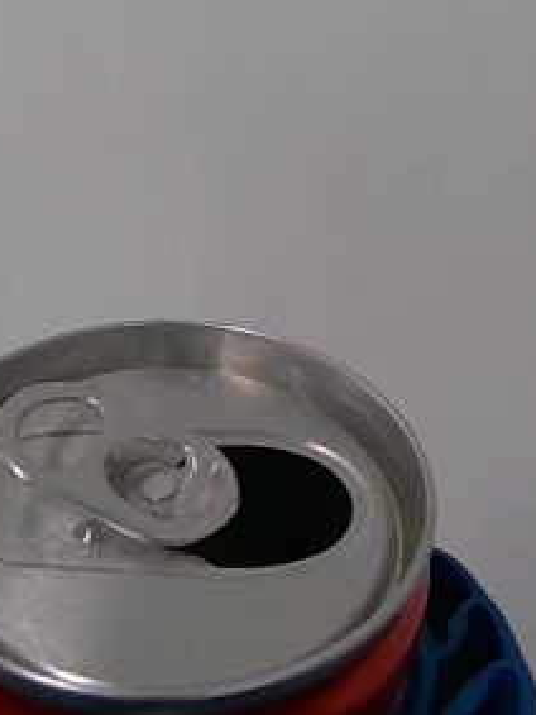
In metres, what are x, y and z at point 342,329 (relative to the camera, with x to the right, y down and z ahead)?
(0.018, -0.007, 0.246)

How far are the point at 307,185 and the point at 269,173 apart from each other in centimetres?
1.1

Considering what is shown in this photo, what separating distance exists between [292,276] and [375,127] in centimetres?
4.8

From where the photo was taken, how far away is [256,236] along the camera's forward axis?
0.818 ft

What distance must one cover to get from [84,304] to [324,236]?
95mm

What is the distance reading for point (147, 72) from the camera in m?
0.248

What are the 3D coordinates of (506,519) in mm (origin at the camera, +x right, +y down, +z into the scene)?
(54, 36, 243)

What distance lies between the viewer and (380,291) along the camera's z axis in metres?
0.235

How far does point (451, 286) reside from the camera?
22.3 centimetres

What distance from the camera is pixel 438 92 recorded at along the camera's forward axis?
0.204 meters

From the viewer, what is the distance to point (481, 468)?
241mm

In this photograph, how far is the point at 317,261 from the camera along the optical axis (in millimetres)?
242

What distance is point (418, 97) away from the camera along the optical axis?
20.7 cm

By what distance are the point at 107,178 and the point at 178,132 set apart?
3.2cm

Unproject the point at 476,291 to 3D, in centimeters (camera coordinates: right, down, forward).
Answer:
(4.5, -1.5, 22.0)

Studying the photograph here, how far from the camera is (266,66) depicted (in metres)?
0.225
